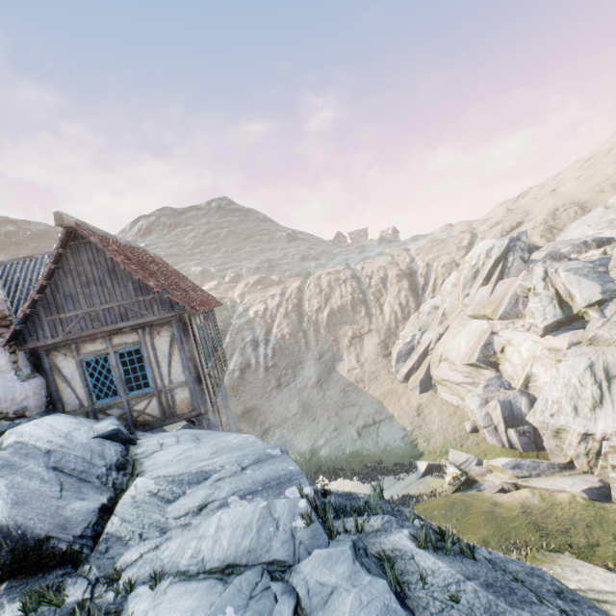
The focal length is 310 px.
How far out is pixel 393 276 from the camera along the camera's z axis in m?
44.1

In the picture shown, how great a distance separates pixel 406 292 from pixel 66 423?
125 feet

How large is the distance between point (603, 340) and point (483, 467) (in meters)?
9.99

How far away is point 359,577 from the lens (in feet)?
9.54

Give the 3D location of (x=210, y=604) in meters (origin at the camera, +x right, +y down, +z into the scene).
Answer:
(-0.95, 2.88, 2.99)

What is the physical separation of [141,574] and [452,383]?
25007 mm

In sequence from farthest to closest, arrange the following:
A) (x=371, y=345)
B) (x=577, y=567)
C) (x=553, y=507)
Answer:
(x=371, y=345)
(x=553, y=507)
(x=577, y=567)

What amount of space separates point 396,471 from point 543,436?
830 cm

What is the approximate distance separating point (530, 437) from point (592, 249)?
1469cm

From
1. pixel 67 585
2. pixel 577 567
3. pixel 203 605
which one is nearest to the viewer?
pixel 203 605

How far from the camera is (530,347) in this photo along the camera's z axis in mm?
21031

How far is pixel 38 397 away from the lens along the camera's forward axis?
8.02 m

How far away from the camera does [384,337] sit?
3491 centimetres

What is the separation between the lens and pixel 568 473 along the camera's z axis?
1513cm

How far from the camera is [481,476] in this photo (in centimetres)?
1677

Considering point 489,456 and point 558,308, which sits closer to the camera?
point 489,456

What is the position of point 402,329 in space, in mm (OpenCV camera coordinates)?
(10822, 2472, 35156)

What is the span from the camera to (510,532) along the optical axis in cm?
1221

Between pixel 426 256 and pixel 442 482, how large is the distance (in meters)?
38.0

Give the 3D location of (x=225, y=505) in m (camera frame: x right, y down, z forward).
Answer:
(-1.20, 2.88, 4.48)

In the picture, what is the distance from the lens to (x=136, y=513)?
4523 mm

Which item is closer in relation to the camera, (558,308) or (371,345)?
(558,308)

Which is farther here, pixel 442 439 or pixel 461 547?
pixel 442 439
